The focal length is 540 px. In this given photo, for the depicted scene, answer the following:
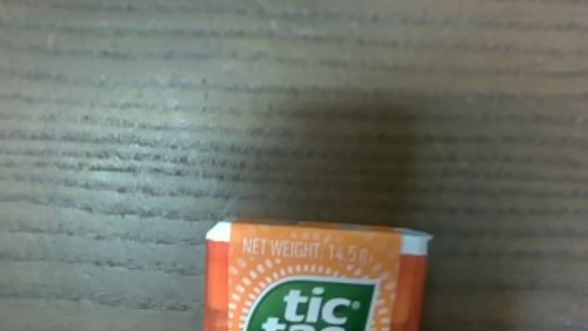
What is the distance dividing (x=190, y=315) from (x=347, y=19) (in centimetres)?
6.5

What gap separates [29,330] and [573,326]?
10.7 centimetres

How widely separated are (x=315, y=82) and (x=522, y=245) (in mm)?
51

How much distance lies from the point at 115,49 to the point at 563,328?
0.340ft

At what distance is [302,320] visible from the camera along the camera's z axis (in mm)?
74

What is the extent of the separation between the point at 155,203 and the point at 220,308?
35mm

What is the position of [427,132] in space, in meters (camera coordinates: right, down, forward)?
(0.026, -0.006, 0.105)

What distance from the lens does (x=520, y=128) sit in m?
0.11

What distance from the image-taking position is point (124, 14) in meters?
0.10

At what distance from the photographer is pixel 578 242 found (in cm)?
10.5

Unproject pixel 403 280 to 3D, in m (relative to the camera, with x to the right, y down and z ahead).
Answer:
(0.015, 0.016, 0.075)

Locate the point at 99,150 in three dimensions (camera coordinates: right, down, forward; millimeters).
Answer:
(-37, -3, 104)

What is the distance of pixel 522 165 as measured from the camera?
0.345ft

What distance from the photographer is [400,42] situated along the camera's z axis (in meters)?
0.11

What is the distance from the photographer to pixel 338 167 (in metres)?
0.10

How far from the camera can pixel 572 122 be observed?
106 mm

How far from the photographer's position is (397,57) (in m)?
0.11
